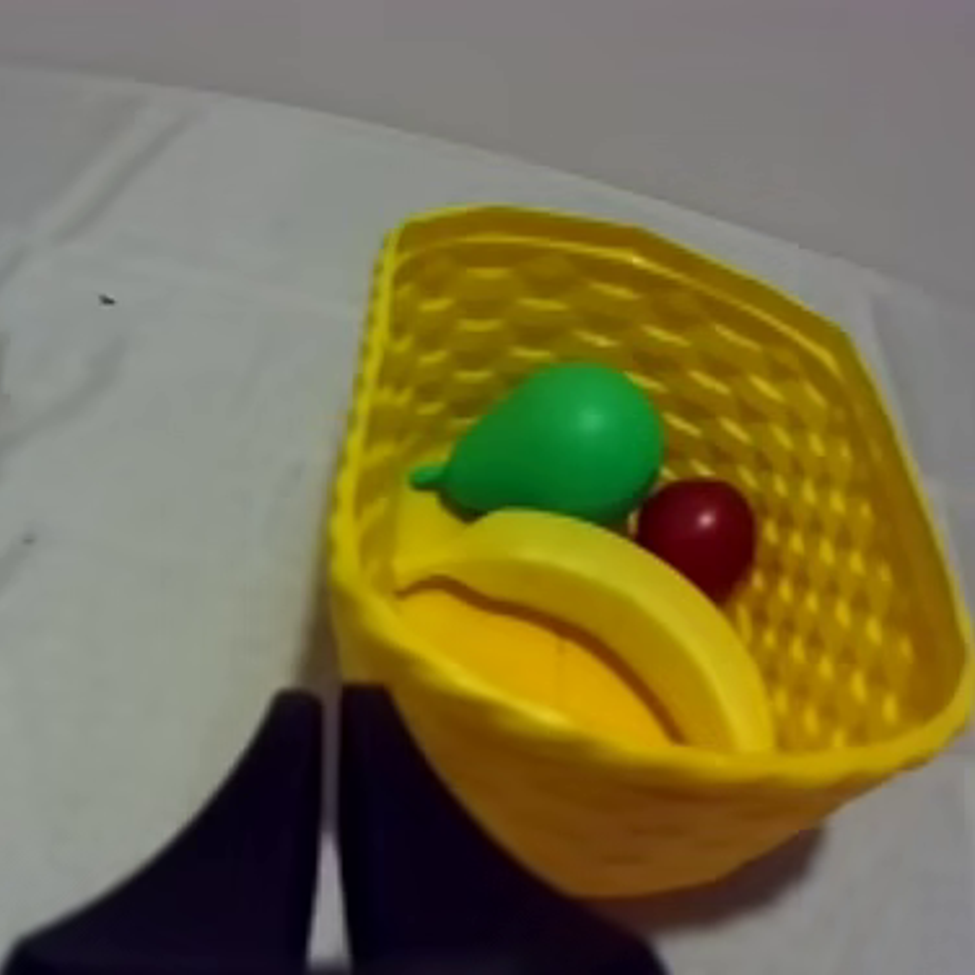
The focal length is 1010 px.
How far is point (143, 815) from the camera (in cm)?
27.8
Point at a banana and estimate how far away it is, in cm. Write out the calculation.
Position in the image: (538, 561)
Edge pixels: (456, 532), (766, 700)
Size in the image = sqrt((766 - 456)**2 + (700 - 532)**2) = 353 px
Real size ~ 12.1 cm
Distance from the camera = focal length * real size / size in the image = 1010 * 12.1 / 353 = 34.6 cm
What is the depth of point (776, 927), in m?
0.277
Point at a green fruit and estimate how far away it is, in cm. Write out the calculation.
Position in the image: (556, 455)
Edge pixels: (532, 507), (544, 370)
Size in the image = sqrt((544 - 532)**2 + (507 - 370)**2) = 138 px
Real size ~ 5.0 cm
Distance from the camera = focal length * real size / size in the image = 1010 * 5.0 / 138 = 36.6 cm
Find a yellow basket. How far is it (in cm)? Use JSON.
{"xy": [514, 289], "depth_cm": 35.8}
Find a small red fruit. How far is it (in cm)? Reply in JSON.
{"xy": [696, 530], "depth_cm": 34.5}
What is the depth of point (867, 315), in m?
0.561
